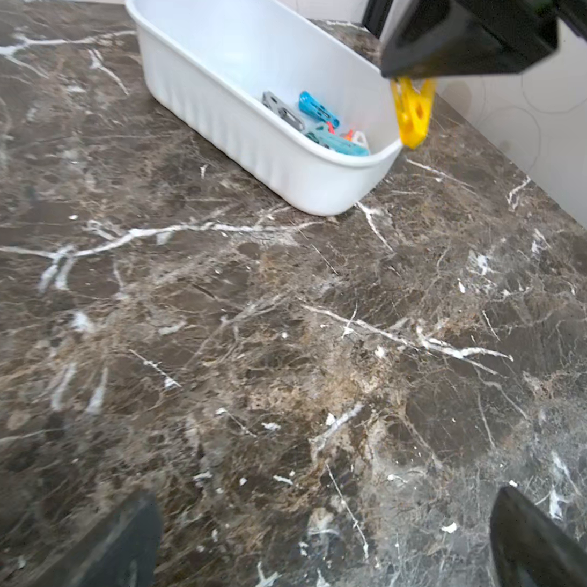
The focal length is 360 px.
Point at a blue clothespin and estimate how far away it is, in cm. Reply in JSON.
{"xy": [311, 106], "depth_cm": 37.4}
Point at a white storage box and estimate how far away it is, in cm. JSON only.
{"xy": [225, 43], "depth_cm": 38.1}
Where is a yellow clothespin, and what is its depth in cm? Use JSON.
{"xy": [415, 101], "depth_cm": 20.6}
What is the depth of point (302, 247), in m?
0.286
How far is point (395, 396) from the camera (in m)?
0.238
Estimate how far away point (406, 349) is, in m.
0.262
